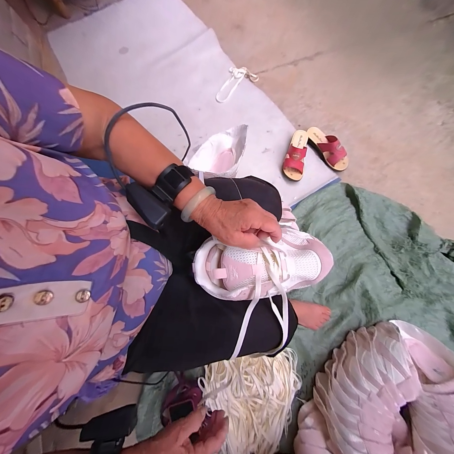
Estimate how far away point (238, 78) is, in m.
0.947
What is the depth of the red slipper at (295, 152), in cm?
81.0
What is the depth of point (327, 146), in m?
0.776
